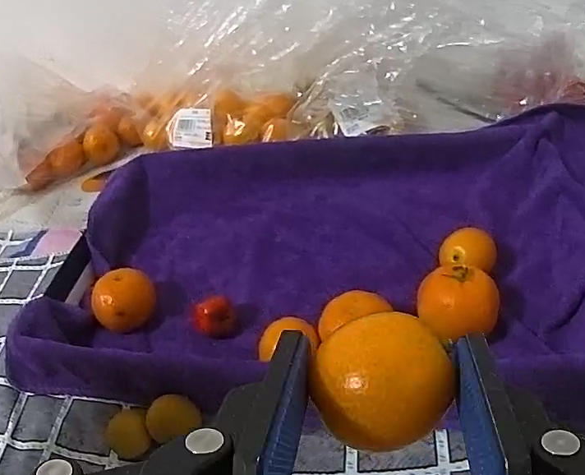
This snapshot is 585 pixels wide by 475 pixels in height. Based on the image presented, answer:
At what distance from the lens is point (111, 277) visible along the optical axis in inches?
11.81

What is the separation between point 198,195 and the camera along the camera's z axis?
15.65 inches

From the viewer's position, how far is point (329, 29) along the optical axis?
410 millimetres

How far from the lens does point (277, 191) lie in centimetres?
38.7

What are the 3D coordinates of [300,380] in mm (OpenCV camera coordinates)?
(1, 31, 107)

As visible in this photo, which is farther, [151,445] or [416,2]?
[416,2]

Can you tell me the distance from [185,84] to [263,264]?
8.98 inches

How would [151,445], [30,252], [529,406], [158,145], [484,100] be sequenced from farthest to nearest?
[158,145], [30,252], [484,100], [151,445], [529,406]

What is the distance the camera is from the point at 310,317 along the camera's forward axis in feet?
0.938

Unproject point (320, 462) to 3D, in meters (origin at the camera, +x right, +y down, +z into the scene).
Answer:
(0.010, 0.105, 0.221)

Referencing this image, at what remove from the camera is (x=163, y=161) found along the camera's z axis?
1.336ft

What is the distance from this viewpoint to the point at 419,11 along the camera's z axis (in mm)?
340

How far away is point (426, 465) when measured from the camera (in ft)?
0.678

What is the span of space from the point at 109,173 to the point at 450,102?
329mm

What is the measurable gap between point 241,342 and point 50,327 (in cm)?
12.2

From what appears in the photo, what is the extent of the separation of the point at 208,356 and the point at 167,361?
0.041 metres

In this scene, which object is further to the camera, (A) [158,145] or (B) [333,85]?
(A) [158,145]

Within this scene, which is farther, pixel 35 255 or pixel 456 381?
pixel 35 255

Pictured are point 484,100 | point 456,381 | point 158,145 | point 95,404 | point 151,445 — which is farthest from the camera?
point 158,145

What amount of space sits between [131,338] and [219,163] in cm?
16.1

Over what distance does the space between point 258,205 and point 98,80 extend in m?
0.315

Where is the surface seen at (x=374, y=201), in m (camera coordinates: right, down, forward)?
(0.058, -0.025, 0.355)

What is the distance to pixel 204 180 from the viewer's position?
0.399 metres
